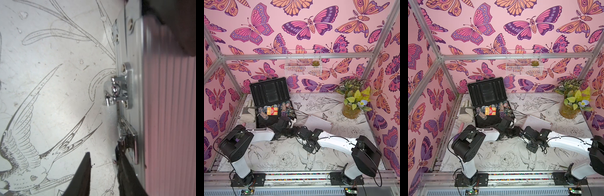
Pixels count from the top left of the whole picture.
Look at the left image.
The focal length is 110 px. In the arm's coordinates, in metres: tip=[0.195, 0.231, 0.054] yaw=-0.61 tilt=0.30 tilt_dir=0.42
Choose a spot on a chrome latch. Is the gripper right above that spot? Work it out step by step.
Chrome latch: at (132, 144)
Going straight down, the gripper lands at: (98, 130)
Gap right in the picture ≈ 0.026 m
Gap up in the picture ≈ 0.011 m (as if seen from straight overhead; perspective puts the point's pixel below the landing spot)
Picture right, in the arm's axes = (cos(yaw), sin(yaw)) = (cos(-0.61), sin(-0.61)) = (0.820, -0.573)
Picture up, in the arm's axes = (-sin(yaw), cos(yaw)) = (0.573, 0.820)
Move = gap right · picture right + gap up · picture up = 0.026 · (0.820, -0.573) + 0.011 · (0.573, 0.820) = (0.028, -0.006) m
Goal = tip + move = (0.195, 0.231) + (0.028, -0.006) = (0.223, 0.225) m
Length of the move = √(0.028² + (-0.006)²) = 0.029 m
Lined up (within 0.02 m)? 0.029 ≥ 0.02, so no
